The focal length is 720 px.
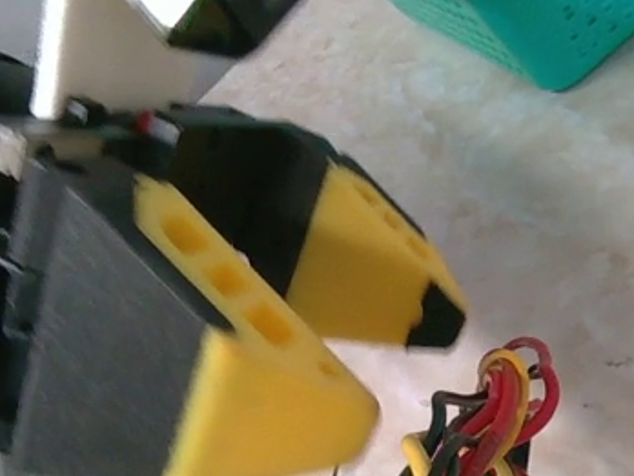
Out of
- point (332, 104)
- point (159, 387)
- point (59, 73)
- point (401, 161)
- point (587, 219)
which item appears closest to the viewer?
point (159, 387)

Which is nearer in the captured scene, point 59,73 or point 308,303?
point 59,73

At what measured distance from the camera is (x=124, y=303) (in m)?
0.124

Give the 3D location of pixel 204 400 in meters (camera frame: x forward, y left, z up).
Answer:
(0.120, 0.019, -0.027)

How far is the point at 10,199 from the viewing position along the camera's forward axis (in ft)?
0.508

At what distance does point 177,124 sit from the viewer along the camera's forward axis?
179 mm

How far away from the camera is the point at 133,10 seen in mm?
172

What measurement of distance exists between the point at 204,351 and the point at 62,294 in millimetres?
29

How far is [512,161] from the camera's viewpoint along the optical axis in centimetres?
36.8

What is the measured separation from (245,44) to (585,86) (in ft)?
0.802

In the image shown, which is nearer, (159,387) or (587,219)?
(159,387)

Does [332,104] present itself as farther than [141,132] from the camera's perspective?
Yes

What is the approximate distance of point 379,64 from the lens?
0.514 metres

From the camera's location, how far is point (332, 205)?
0.215 m

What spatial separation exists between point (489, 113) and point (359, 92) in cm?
12.6

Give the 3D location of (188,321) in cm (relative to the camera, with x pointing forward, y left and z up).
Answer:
(11.9, 2.1, -1.4)

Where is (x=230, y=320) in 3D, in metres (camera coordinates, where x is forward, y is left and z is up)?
(0.124, 0.015, -0.014)

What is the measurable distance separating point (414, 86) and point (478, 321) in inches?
8.11

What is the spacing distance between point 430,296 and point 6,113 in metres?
0.121

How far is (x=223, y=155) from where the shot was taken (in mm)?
199

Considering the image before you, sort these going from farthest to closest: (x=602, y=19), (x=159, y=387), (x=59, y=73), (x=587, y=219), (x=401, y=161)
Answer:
(x=401, y=161) > (x=602, y=19) > (x=587, y=219) > (x=59, y=73) > (x=159, y=387)

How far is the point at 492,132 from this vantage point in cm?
39.4
